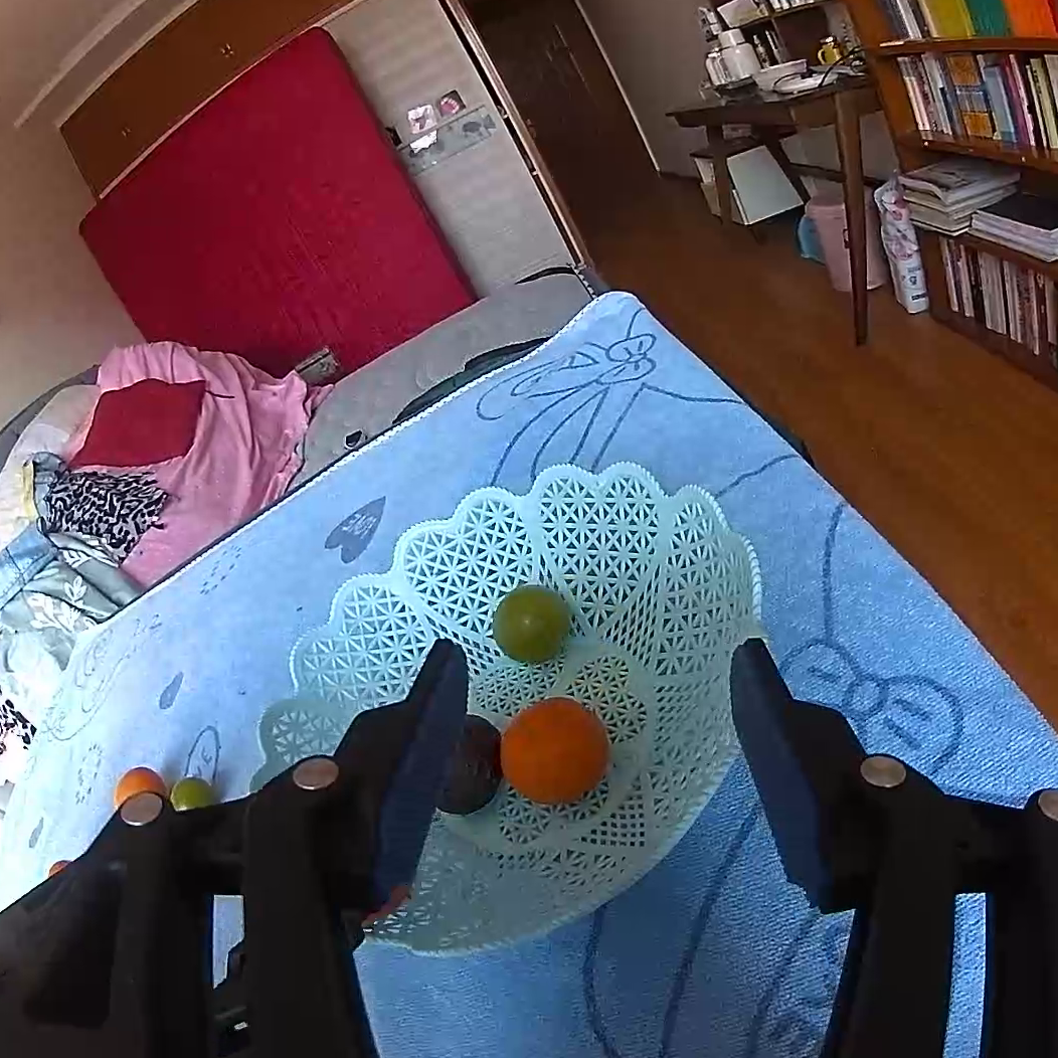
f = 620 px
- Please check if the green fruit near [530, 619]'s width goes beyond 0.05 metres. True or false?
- false
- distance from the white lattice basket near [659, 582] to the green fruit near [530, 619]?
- roughly 0.057 metres
